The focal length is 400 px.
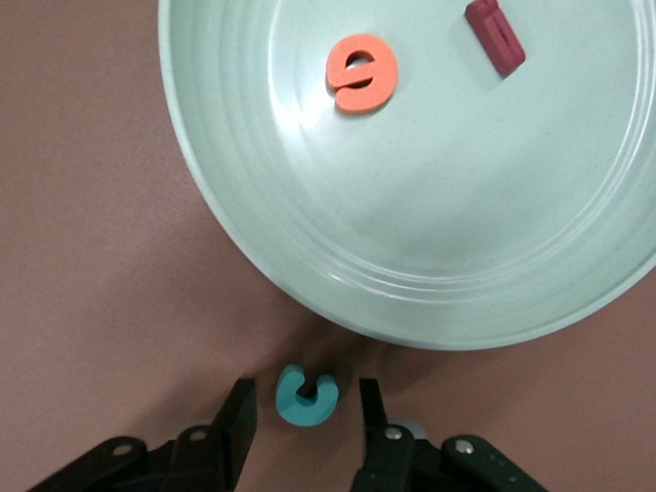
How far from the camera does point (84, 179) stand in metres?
0.14

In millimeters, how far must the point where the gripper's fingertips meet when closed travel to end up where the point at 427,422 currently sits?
53

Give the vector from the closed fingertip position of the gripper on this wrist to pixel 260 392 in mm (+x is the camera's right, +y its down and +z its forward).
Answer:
(-18, -6, -6)

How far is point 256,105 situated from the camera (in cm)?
13.7

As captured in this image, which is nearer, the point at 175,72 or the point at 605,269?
the point at 175,72

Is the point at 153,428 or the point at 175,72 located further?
the point at 153,428

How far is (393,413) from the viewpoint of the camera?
0.543 feet

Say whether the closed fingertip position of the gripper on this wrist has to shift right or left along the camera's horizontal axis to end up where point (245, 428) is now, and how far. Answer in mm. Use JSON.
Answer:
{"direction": "left", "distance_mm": 21}

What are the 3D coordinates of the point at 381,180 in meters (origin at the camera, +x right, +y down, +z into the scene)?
(0.019, -0.026, 0.149)

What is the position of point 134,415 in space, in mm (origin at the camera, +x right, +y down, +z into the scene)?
(-77, 65, 155)

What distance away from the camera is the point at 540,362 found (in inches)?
6.69

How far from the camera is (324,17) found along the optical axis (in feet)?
0.46

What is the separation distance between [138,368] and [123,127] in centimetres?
9.1

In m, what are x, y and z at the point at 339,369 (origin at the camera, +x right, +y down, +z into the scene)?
(0.003, 0.048, 0.161)

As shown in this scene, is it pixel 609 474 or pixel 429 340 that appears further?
pixel 609 474

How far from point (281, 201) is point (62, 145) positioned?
0.268 feet

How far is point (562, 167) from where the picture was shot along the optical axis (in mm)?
153

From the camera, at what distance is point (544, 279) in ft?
0.49

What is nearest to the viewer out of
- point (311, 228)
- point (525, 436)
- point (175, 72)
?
point (175, 72)

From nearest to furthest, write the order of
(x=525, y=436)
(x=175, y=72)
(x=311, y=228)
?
1. (x=175, y=72)
2. (x=311, y=228)
3. (x=525, y=436)

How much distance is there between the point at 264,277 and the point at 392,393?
7.1cm

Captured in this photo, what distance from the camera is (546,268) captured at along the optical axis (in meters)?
0.15

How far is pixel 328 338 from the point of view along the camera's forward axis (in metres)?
0.16

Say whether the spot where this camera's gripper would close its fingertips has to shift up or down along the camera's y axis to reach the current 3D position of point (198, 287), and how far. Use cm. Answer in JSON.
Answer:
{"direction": "up", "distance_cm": 4.8}

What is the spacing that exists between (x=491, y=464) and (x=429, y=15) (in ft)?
0.48

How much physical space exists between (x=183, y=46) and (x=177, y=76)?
0.01 metres
